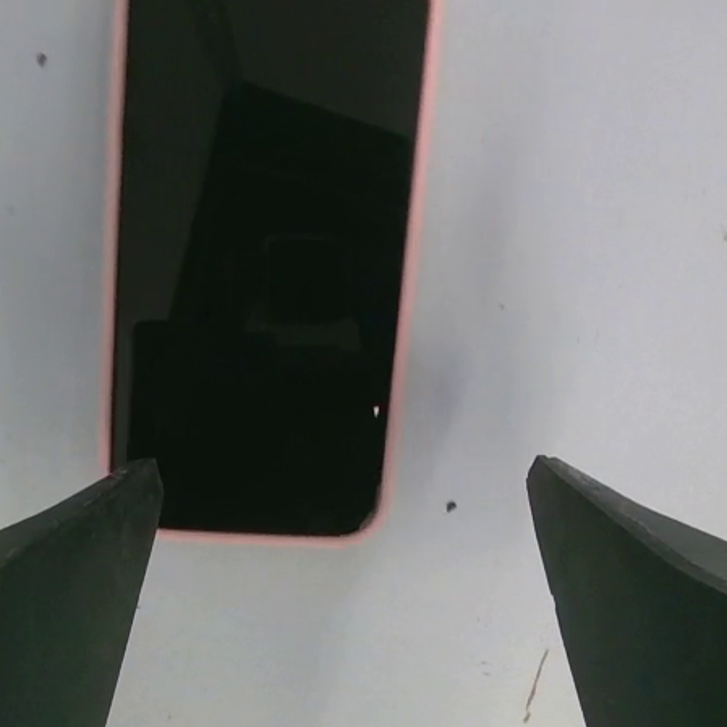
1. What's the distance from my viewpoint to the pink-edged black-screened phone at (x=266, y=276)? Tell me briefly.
The pink-edged black-screened phone at (x=266, y=276) sits about 15.7 cm away.
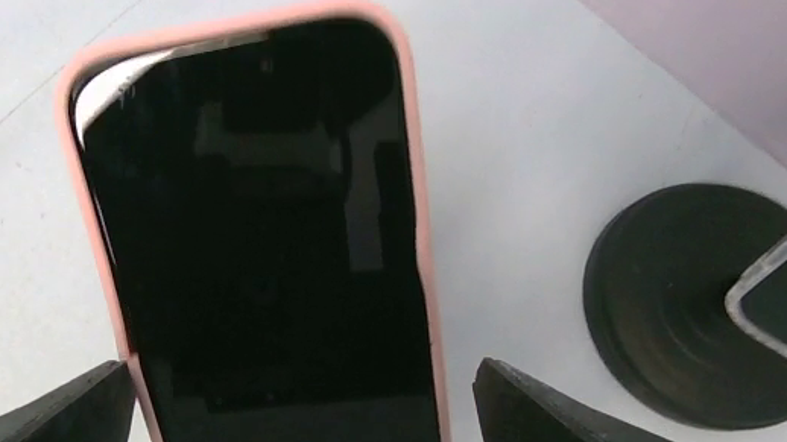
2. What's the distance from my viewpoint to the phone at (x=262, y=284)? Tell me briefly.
The phone at (x=262, y=284) sits about 14.2 cm away.
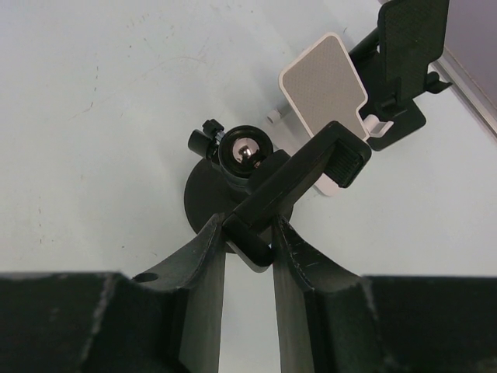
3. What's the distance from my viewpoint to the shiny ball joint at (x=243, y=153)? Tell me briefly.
The shiny ball joint at (x=243, y=153) sits about 17.7 cm away.
